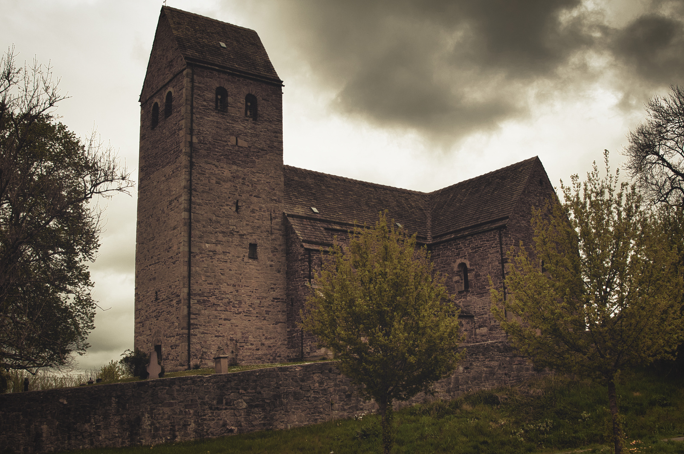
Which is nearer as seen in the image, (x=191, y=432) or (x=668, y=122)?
(x=191, y=432)

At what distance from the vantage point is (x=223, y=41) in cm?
3003

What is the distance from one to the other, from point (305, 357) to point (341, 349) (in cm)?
884

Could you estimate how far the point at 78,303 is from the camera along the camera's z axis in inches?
1045

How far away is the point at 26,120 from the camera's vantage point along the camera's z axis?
70.9 feet

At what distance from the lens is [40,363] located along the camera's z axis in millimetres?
23232

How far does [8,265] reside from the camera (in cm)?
1829

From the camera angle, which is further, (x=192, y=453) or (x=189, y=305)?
(x=189, y=305)

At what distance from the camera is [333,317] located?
17.5m

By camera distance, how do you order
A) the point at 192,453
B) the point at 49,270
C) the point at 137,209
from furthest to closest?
1. the point at 137,209
2. the point at 49,270
3. the point at 192,453

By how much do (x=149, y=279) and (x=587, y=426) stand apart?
1882 cm

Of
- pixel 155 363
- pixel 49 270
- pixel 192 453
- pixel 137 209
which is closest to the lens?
pixel 192 453

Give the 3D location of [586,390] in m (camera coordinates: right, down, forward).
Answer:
(7.90, 5.27, 19.67)

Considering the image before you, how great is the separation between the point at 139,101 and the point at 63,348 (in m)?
13.1

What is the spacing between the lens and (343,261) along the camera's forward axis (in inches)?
717

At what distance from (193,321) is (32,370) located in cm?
670

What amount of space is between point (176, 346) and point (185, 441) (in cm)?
736

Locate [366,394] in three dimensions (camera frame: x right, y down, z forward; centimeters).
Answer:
(75, 504, 1827)

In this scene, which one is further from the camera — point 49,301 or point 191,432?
point 49,301

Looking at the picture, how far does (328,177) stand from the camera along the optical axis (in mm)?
33747

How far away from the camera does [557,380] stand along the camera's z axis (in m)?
20.3

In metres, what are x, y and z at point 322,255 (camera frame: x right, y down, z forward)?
(-0.88, 1.24, 26.92)

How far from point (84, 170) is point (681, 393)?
20.6m
